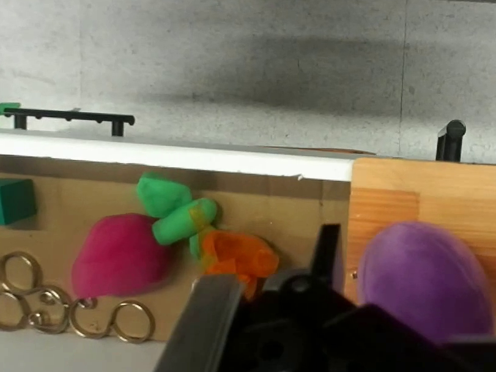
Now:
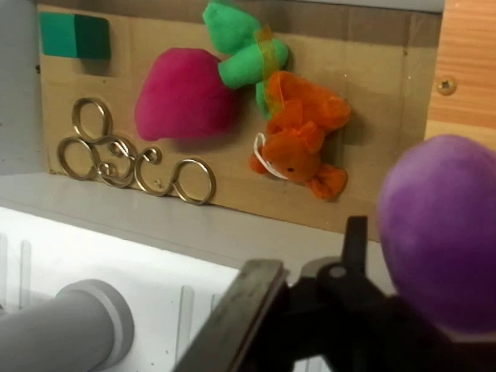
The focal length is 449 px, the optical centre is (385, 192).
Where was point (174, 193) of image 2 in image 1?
[112, 334]
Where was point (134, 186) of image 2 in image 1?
[68, 330]
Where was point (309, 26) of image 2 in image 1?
[234, 185]
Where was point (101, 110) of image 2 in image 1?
[28, 263]
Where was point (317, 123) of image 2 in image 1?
[250, 275]
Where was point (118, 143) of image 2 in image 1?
[49, 293]
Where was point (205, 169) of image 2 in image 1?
[142, 309]
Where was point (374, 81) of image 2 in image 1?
[296, 226]
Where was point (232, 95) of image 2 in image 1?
[166, 249]
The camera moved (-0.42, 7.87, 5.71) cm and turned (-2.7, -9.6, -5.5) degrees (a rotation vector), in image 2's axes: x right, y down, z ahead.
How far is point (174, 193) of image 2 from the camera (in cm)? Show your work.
In image 1: (112, 334)
Lens distortion: small
Corrected for the turn = (112, 334) rotated by (2.7, 9.6, 5.5) degrees = (199, 280)
Parallax in y = 280 - 193 = 87 px
Pixels from centre = 280 - 192 = 88 px
Depth = (focal length * move down - pixels from centre * move ahead) / parallax = (449 * 7.87 - 88 * 5.71) / 87 = (3533.63 - 502.48) / 87 = 3031.15 / 87 = 34.8 cm
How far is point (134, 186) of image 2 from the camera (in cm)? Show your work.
In image 1: (68, 330)
Lens distortion: small
Corrected for the turn = (68, 330) rotated by (2.7, 9.6, 5.5) degrees = (163, 271)
Parallax in y = 271 - 186 = 85 px
Pixels from centre = 271 - 192 = 79 px
Depth = (focal length * move down - pixels from centre * move ahead) / parallax = (449 * 7.87 - 79 * 5.71) / 85 = (3533.63 - 451.09) / 85 = 3082.54 / 85 = 36.3 cm
